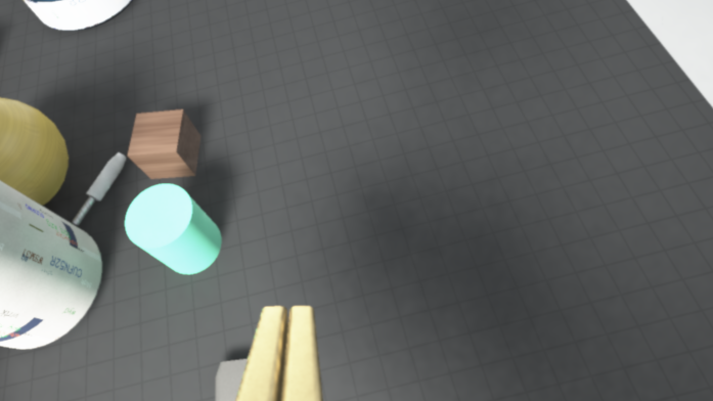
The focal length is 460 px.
1. gripper has to go right for the plug at (101,185)? Reply YES or NO.
NO.
2. Check whether the cylinder at (173,228) sits less than 15cm away from the jaw tips. Reply YES or NO.
YES.
3. Say whether the ball is left of the gripper. Reply YES or NO.
YES.
4. Would a 19cm advance of the TCP along its approach vector fall short of pixel (632,256)? Reply YES or NO.
NO.
5. I need to line up with the cube at (165,144). How far sideways?
Left by 8cm.
6. Which way should the end effector shift to line up with pixel (632,256), left or right?
Right.
